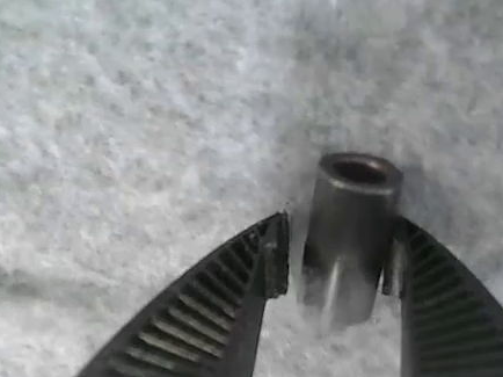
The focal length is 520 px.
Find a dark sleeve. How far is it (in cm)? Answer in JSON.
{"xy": [356, 208], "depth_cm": 10.7}
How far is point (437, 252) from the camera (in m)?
0.108
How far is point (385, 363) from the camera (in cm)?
14.0
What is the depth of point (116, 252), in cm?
13.1
